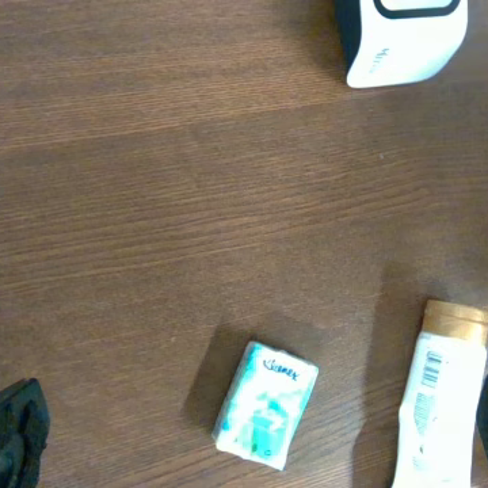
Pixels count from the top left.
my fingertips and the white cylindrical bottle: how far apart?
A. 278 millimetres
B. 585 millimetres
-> A
